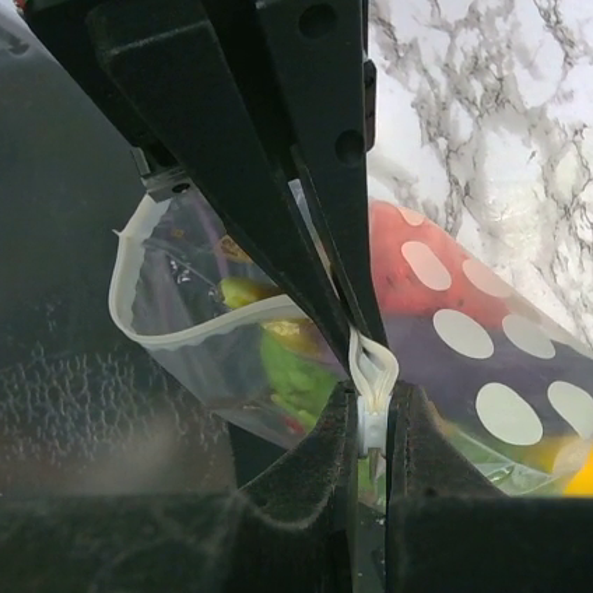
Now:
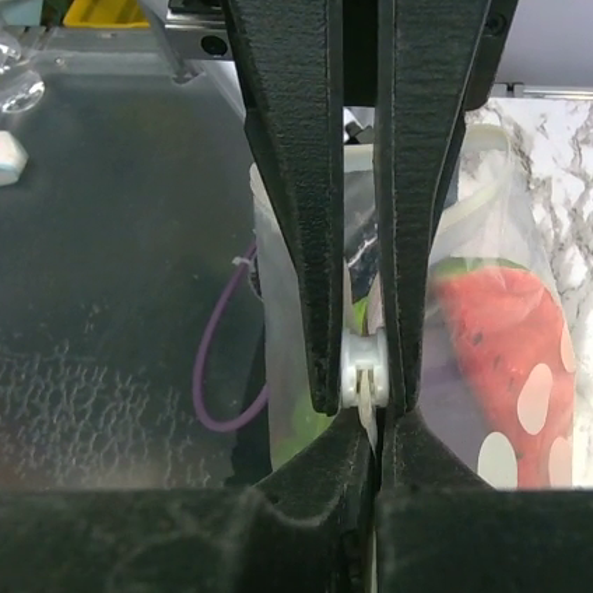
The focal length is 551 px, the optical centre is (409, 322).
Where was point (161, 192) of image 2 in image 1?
[57, 176]
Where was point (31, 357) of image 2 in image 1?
[14, 368]
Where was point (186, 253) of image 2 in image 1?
[108, 228]
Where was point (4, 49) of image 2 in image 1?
out of view
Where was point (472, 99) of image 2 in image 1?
moved
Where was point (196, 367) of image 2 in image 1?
hidden
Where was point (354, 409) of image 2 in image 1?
on the gripper
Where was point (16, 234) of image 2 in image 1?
out of view
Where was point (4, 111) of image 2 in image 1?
out of view
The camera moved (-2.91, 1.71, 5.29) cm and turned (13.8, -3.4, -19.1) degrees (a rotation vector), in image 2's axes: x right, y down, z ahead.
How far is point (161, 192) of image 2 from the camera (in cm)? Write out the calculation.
In image 1: (57, 176)
Lens distortion: too large to triangulate
Estimated depth ≈ 56.5 cm
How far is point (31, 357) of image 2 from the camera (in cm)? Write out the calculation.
In image 1: (14, 368)
Lens distortion: too large to triangulate
Estimated depth ≈ 49.0 cm
